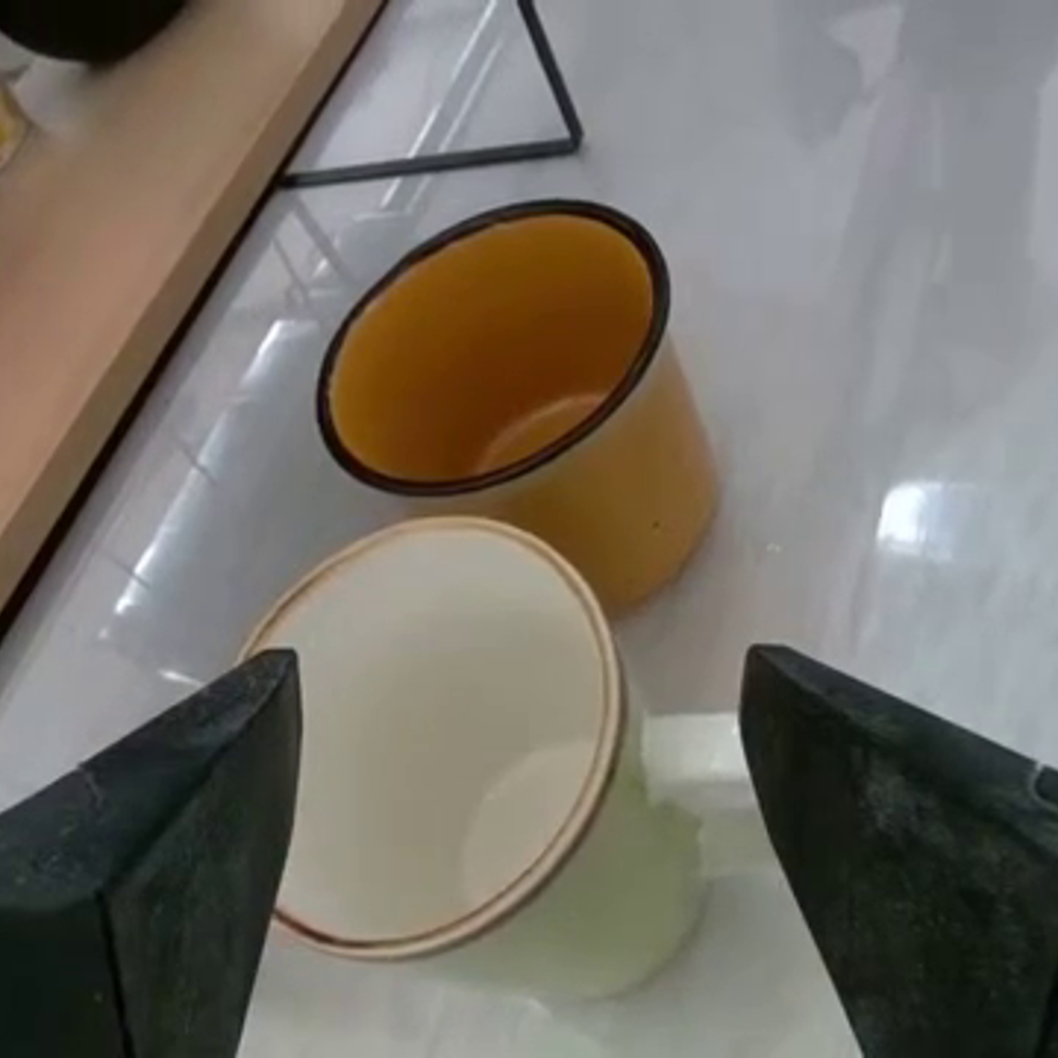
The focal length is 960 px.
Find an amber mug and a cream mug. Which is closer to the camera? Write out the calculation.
Amber mug: at (509, 386), depth ≈ 35.4 cm
Cream mug: at (465, 739), depth ≈ 19.4 cm
Compare the depths: 19.4 < 35.4
Closer to the camera: cream mug
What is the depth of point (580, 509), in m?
0.269
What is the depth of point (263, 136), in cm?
30.7
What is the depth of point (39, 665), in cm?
44.7
